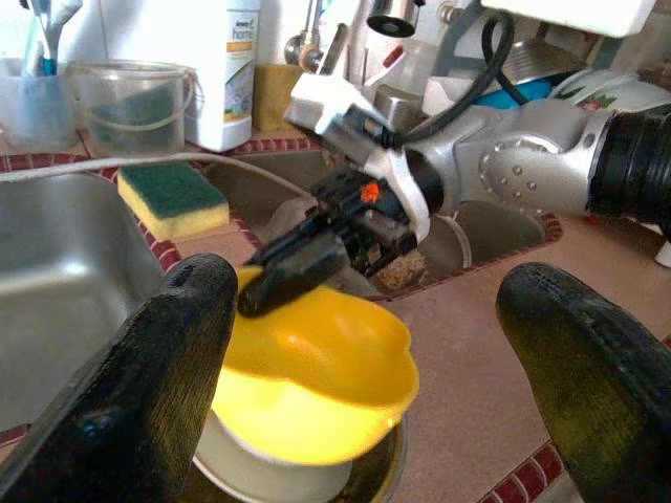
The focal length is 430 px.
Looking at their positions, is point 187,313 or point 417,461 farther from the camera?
point 417,461

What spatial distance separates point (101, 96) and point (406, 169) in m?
0.34

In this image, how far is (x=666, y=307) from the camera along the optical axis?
43.3cm

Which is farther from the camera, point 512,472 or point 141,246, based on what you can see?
point 141,246

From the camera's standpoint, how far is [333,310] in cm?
24.7

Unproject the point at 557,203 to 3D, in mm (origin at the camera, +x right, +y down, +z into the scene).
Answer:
(124, -26, 234)

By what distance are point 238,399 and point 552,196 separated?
19.5cm

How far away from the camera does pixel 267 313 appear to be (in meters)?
0.24

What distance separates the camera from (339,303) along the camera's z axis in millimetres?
247

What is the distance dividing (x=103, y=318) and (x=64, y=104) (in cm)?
23.4

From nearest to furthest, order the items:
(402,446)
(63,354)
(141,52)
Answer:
(402,446) < (63,354) < (141,52)

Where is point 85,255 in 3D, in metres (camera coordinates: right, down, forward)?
(-0.292, 0.006, 0.490)

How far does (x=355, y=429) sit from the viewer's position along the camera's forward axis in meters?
0.17

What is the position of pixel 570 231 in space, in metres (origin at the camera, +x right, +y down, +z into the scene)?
(0.303, -0.025, 0.538)

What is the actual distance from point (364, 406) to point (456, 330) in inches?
7.80

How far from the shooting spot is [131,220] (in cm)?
40.1

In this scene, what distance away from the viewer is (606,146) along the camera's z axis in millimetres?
215

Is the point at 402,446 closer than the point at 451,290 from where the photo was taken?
Yes

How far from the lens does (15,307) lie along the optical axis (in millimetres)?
461

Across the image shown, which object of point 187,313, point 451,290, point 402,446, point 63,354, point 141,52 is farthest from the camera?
point 141,52

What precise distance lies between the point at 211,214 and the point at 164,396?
343 mm

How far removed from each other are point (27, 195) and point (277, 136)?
314 mm

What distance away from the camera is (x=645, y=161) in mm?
206
